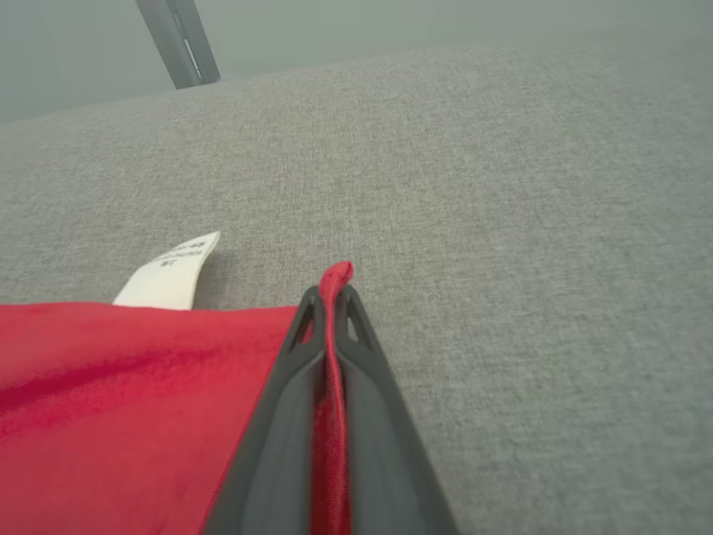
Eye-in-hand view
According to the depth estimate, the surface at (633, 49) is 9 in from the camera.
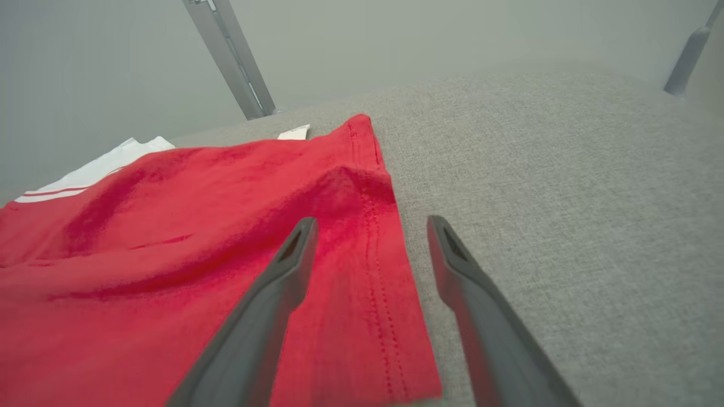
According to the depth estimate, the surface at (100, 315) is 5 in from the camera.
